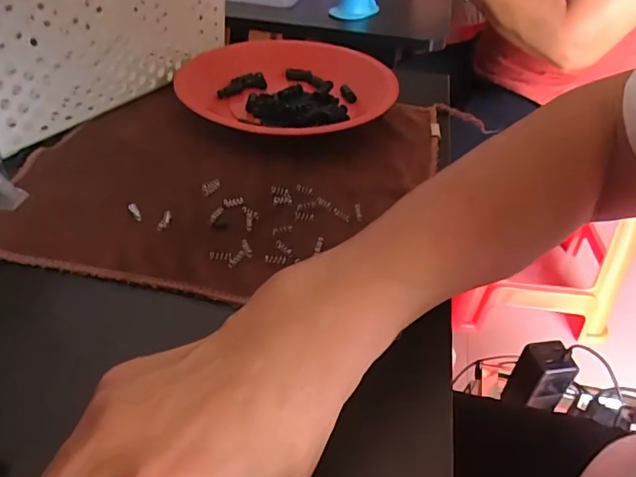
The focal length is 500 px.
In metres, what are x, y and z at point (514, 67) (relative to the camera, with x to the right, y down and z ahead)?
(0.363, -0.316, 0.929)

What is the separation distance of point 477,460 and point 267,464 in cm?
41.1

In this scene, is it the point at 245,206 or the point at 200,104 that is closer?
the point at 245,206

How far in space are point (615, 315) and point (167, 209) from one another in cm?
135.0

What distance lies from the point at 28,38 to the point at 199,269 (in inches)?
15.58

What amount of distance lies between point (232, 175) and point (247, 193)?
2.2cm

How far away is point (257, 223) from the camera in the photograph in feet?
1.10

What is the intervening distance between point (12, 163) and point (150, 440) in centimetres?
32.0

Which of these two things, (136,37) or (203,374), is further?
(136,37)

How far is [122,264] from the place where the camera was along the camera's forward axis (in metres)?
0.30

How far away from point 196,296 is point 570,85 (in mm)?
845

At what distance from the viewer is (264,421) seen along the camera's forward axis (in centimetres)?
16.1

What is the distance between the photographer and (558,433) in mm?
480

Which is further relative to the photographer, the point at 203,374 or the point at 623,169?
the point at 623,169

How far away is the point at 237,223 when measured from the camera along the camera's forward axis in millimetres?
334

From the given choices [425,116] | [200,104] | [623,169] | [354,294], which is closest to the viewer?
[354,294]

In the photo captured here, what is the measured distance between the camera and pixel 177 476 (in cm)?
13.8

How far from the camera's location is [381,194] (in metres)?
0.37

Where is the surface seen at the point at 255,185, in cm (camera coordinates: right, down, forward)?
(-4.5, -3.8, 36.1)

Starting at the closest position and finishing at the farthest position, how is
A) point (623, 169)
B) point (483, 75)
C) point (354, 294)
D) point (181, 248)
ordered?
point (354, 294), point (623, 169), point (181, 248), point (483, 75)

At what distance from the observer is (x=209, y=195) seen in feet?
1.18

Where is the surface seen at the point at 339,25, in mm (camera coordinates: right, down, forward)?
(30, -305, 720)

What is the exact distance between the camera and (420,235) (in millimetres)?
231
